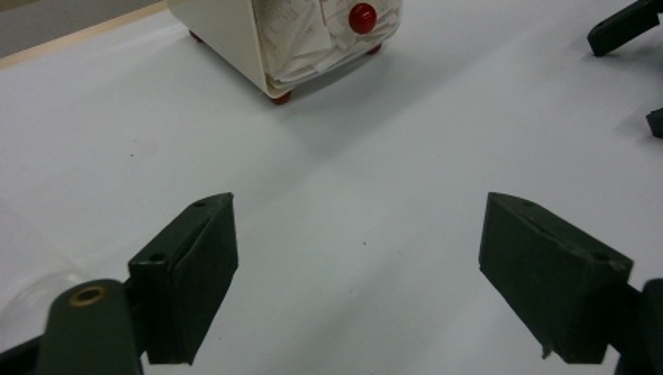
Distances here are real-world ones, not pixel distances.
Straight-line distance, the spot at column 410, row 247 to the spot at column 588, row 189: 0.11 metres.
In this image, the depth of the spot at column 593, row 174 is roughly 0.20 metres.
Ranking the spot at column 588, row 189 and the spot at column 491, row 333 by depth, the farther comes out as the spot at column 588, row 189.
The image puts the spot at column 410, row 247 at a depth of 0.17 metres.
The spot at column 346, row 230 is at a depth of 0.18 metres.
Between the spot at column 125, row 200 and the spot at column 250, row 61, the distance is 0.11 metres.
